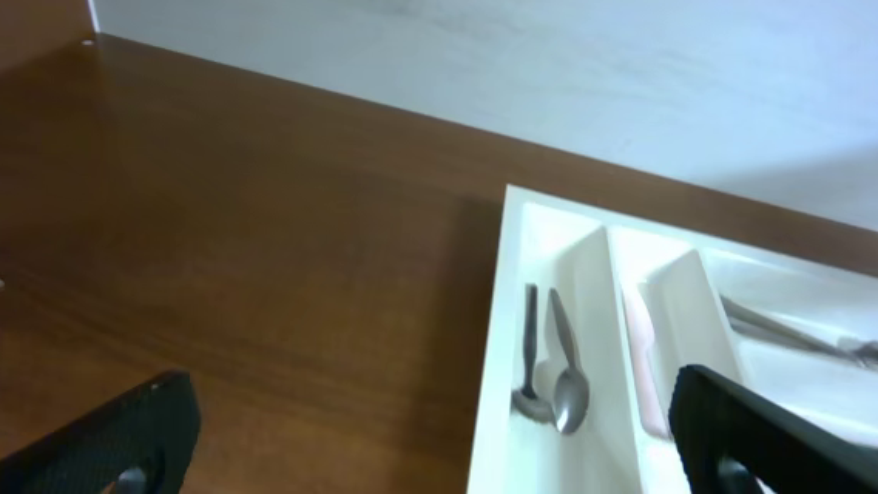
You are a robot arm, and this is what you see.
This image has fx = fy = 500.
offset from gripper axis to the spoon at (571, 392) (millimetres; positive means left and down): [-91, 184]
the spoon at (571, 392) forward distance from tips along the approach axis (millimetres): 182
